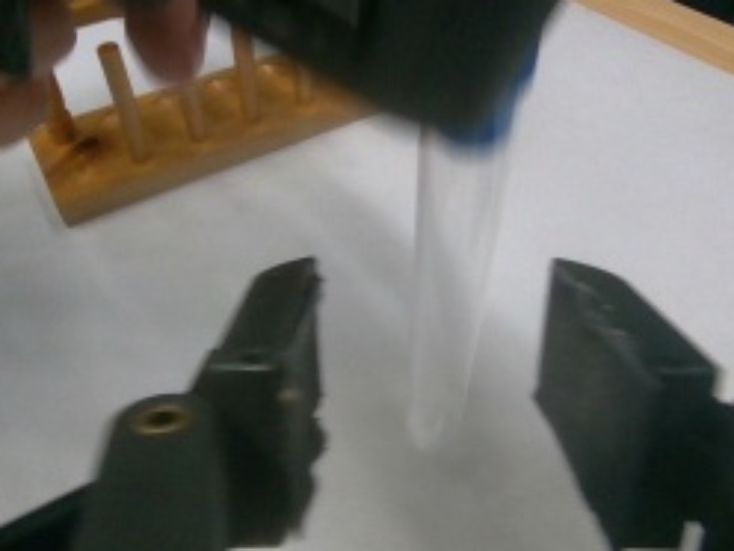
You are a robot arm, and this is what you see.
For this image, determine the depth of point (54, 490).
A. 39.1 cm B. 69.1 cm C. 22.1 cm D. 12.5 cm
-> C. 22.1 cm
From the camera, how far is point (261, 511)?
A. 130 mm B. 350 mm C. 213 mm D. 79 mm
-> D. 79 mm
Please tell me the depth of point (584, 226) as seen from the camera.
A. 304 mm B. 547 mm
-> A. 304 mm
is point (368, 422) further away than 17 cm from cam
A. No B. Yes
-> B. Yes
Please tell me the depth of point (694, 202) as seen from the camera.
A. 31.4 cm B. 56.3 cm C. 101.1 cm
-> A. 31.4 cm
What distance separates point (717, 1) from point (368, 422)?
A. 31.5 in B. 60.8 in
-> B. 60.8 in
